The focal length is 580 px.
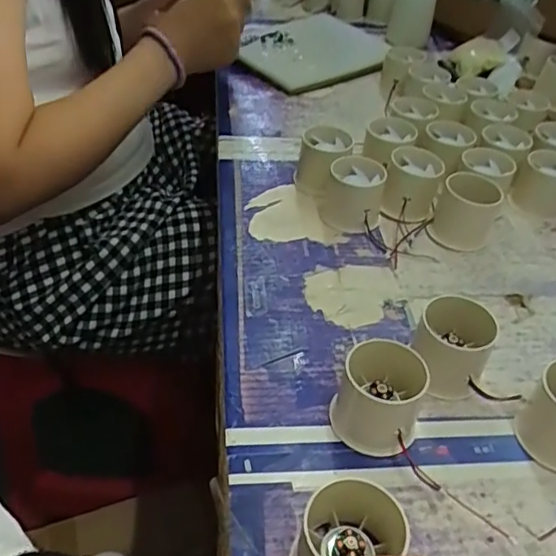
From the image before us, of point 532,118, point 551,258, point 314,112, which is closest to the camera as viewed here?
point 551,258

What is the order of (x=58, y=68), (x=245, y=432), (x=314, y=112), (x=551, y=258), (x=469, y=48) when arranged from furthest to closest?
(x=469, y=48) → (x=314, y=112) → (x=58, y=68) → (x=551, y=258) → (x=245, y=432)

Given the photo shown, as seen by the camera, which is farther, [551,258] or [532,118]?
[532,118]

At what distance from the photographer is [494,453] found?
37.2 centimetres

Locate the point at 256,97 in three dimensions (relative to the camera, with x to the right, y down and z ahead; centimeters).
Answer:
(-2.7, -22.6, 72.6)

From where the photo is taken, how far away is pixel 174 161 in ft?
2.558

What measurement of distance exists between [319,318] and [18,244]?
0.354m

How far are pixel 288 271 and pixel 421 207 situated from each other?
154 mm

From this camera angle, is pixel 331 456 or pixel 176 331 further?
pixel 176 331

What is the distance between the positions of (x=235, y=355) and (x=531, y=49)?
62.3 centimetres

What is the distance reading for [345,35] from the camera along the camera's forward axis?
82.5cm

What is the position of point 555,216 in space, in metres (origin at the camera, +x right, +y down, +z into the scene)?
(0.272, -0.060, 0.569)

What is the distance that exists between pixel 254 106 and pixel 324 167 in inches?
8.19

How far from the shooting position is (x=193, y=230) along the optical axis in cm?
67.3

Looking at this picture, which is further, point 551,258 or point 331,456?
point 551,258

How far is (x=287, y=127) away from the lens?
0.681 metres

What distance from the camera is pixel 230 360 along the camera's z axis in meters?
0.414

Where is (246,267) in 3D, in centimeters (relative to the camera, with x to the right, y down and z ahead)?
(-2.6, -0.9, 48.7)

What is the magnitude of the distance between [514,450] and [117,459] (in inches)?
27.17

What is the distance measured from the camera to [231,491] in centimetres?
33.9

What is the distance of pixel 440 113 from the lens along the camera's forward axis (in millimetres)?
627

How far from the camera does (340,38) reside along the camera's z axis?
0.814 m

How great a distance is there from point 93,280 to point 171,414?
1.047 feet
